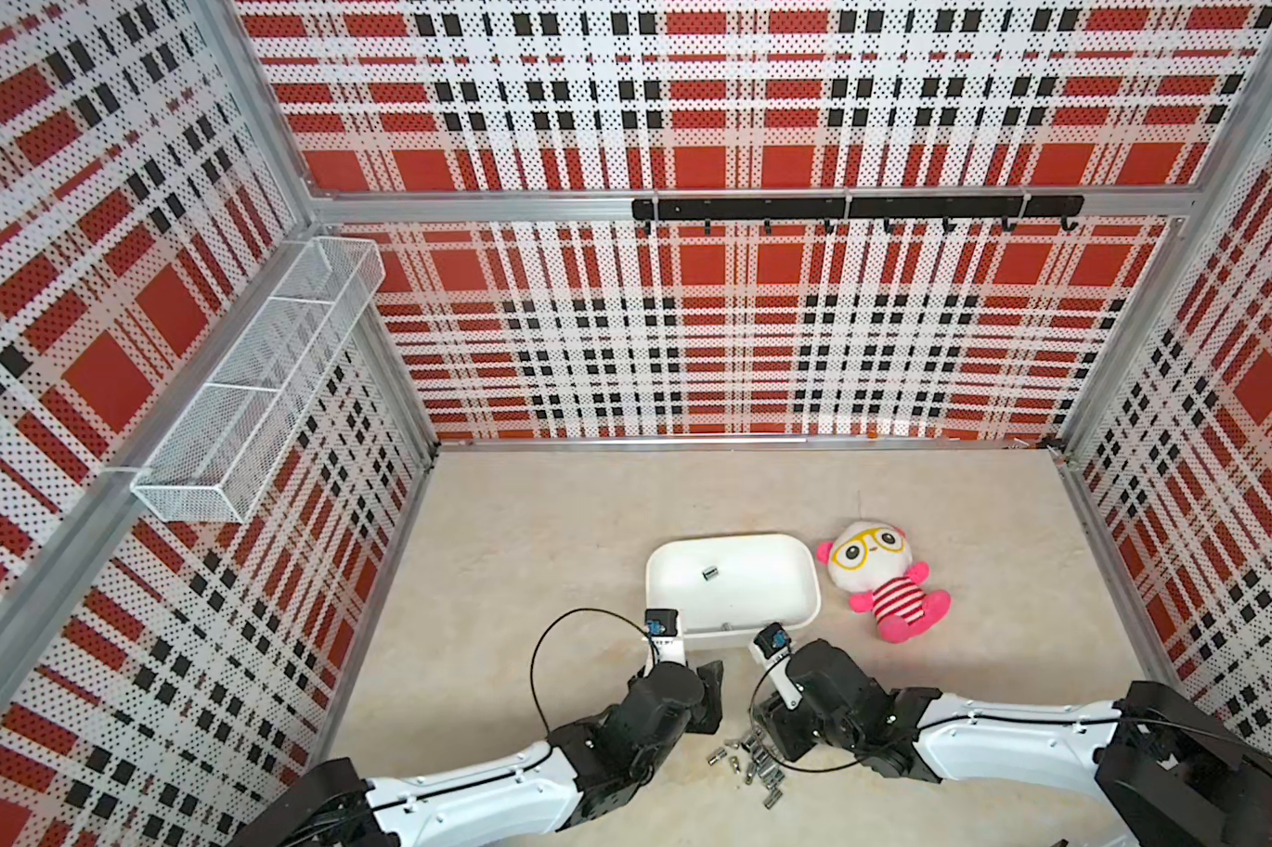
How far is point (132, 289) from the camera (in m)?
0.655
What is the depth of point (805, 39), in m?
0.780
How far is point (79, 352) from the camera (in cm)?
60.0
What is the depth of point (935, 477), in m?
1.203
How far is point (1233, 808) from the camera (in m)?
0.450
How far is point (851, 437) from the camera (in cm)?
128.6
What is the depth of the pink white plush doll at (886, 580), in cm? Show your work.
Real span ≈ 19.2 cm
Endpoints: (845, 526), (926, 635)
Span in pixels = sqrt((926 - 845)^2 + (635 - 526)^2) = 136 px
Focal length ≈ 680 px
Distance from the camera = focal length * real span / span in pixels = 680 * 19.2 / 136 = 96.0 cm
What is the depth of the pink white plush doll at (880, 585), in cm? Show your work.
Real span ≈ 11.5 cm
Endpoints: (849, 608), (911, 562)
Span in pixels = sqrt((911 - 849)^2 + (608 - 562)^2) = 77 px
Distance from the camera = focal length * real span / span in pixels = 680 * 11.5 / 77 = 101.6 cm
